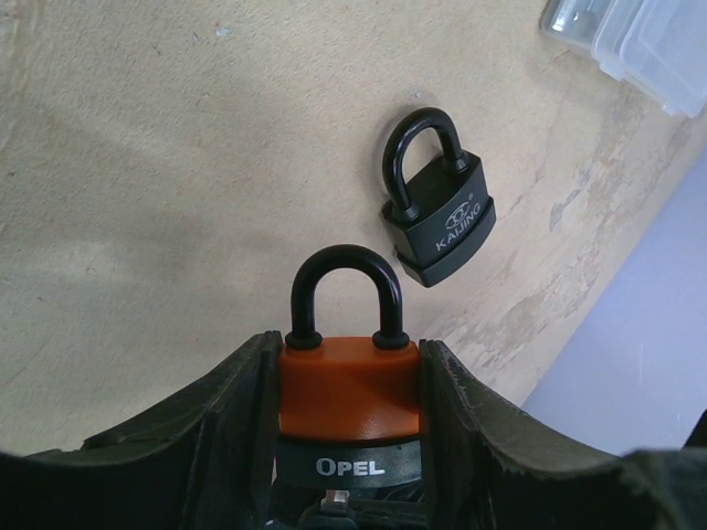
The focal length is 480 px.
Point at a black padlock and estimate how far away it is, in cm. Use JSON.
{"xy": [440, 215], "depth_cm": 21.7}
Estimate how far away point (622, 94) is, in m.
0.351
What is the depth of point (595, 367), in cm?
71.4
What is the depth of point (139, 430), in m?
0.075
